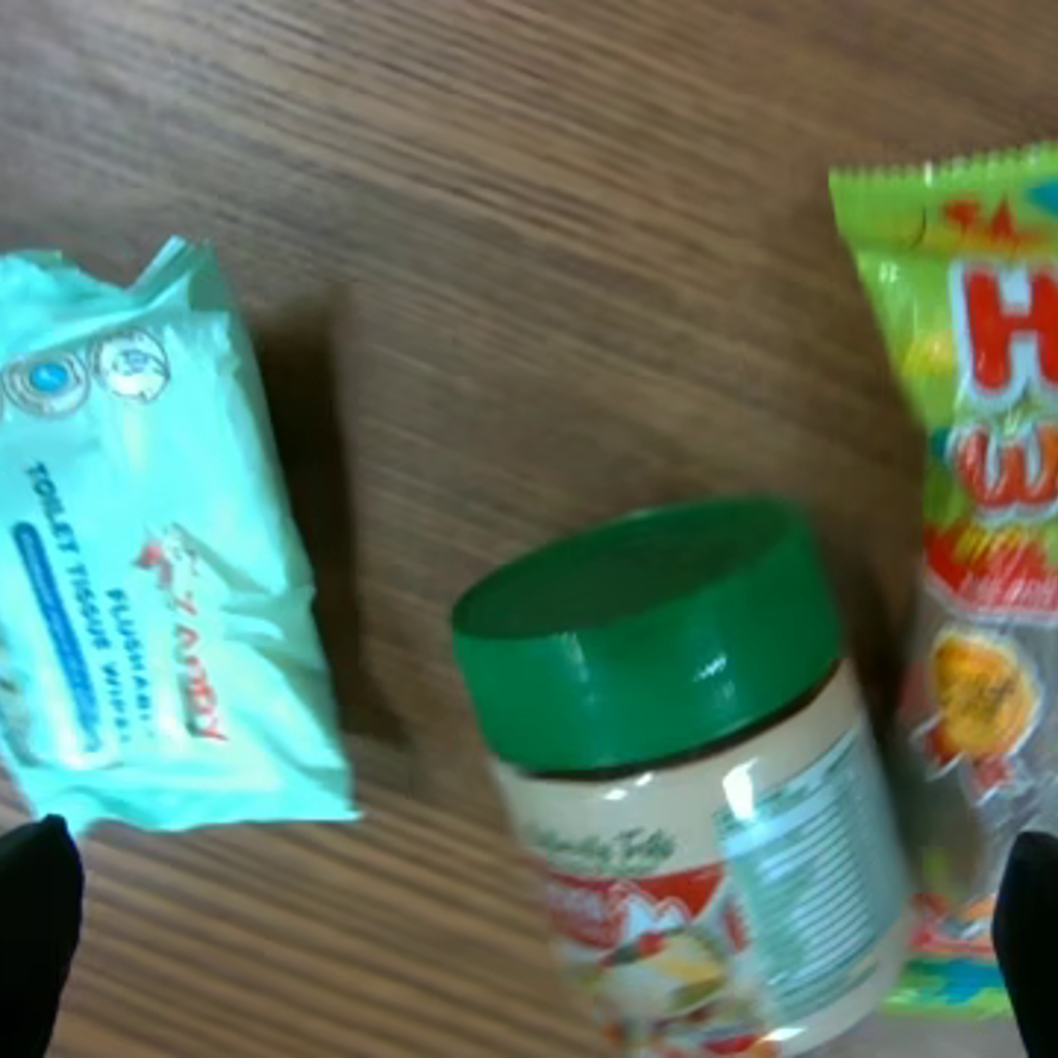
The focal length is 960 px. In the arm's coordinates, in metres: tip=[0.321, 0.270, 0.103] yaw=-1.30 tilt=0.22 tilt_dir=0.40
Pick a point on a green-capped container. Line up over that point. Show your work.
Green-capped container: at (648, 636)
Going straight down, the gripper lands at: (549, 683)
Error right in the image ≈ 0.015 m
Error up in the image ≈ 0.008 m
Image right, in the arm's axes = (cos(yaw), sin(yaw)) = (cos(-1.30), sin(-1.30)) = (0.267, -0.964)
Image up, in the arm's axes = (-sin(yaw), cos(yaw)) = (0.964, 0.267)
Move = error right * image right + error up * image up = 0.015 * (0.267, -0.964) + 0.008 * (0.964, 0.267) = (0.012, -0.012) m
Goal = tip + move = (0.321, 0.270) + (0.012, -0.012) = (0.333, 0.258) m
Length of the move = sqrt(0.012^2 + (-0.012)^2) = 0.017 m
Lined up already (within 0.02 m)? 0.017 < 0.02, so yes
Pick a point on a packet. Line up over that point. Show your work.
Packet: at (113, 553)
Going straight down, the gripper lands at: (549, 683)
Error right in the image ≈ -0.086 m
Error up in the image ≈ 0.010 m
Image right, in the arm's axes = (cos(yaw), sin(yaw)) = (cos(-1.30), sin(-1.30)) = (0.267, -0.964)
Image up, in the arm's axes = (-sin(yaw), cos(yaw)) = (0.964, 0.267)
Move = error right * image right + error up * image up = -0.086 * (0.267, -0.964) + 0.010 * (0.964, 0.267) = (-0.013, 0.086) m
Goal = tip + move = (0.321, 0.270) + (-0.013, 0.086) = (0.308, 0.356) m
Length of the move = sqrt((-0.013)^2 + 0.086^2) = 0.087 m
Lined up already (within 0.02 m)? 0.087 >= 0.02, so no
